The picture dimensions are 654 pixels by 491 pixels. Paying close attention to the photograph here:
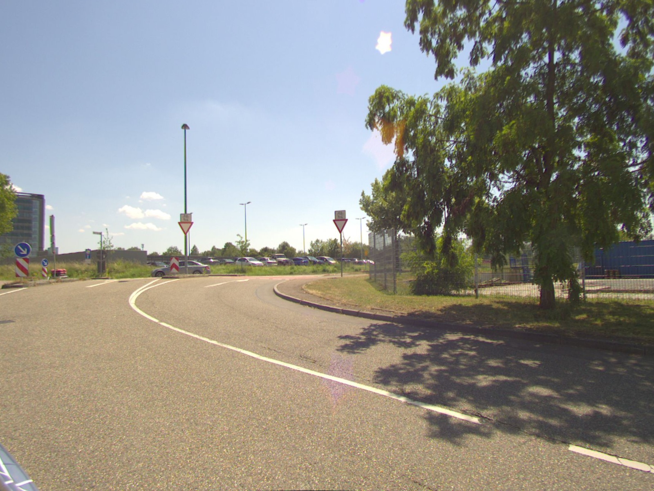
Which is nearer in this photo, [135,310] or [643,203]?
[643,203]

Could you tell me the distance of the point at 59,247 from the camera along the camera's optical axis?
17.1 meters

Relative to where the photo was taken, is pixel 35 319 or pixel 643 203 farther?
pixel 35 319

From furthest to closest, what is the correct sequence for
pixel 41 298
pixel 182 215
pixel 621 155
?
pixel 182 215, pixel 41 298, pixel 621 155

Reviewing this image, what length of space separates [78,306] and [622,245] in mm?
12149

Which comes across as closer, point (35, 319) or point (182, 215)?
point (35, 319)

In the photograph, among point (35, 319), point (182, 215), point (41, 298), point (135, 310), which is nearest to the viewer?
point (35, 319)

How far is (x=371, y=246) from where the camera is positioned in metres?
18.4

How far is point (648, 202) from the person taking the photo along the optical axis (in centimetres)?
630

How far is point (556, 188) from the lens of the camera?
23.3 feet

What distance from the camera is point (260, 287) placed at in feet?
55.8

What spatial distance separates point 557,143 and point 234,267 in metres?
39.4

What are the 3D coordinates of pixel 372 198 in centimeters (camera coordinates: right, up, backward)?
(346, 353, -3148)

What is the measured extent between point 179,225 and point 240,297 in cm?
1074

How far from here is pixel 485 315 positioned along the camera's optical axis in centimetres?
813

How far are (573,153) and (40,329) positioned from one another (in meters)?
10.8

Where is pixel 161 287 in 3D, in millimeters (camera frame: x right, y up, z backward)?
(-6594, -1631, -16005)

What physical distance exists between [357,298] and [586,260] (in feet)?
101

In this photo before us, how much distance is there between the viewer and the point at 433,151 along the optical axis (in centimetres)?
881

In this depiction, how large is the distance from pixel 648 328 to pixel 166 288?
14618mm

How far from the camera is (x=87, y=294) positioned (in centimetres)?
1354

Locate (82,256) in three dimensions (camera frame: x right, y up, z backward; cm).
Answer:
(-2895, -123, -4738)

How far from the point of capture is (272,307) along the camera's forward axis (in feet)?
35.0
